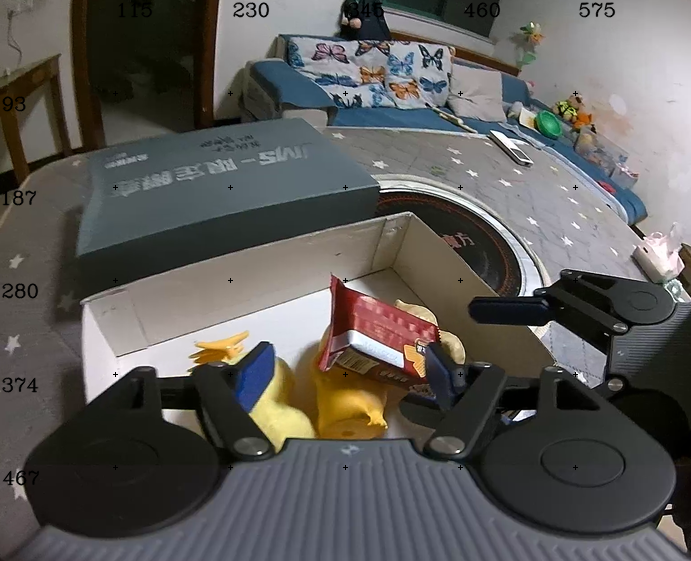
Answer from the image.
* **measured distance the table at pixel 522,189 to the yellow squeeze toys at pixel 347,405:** 54.3 cm
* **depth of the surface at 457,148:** 61.2 cm
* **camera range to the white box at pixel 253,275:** 23.7 cm
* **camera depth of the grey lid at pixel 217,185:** 27.2 cm
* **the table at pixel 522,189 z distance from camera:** 54.1 cm
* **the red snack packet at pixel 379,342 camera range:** 17.7 cm
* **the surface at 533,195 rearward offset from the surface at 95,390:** 39.9 cm
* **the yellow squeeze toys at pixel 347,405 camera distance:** 17.6 cm
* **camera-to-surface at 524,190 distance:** 54.2 cm
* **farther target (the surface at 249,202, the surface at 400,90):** the surface at 400,90
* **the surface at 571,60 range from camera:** 199.7 cm
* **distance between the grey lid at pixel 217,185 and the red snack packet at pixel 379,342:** 19.9 cm
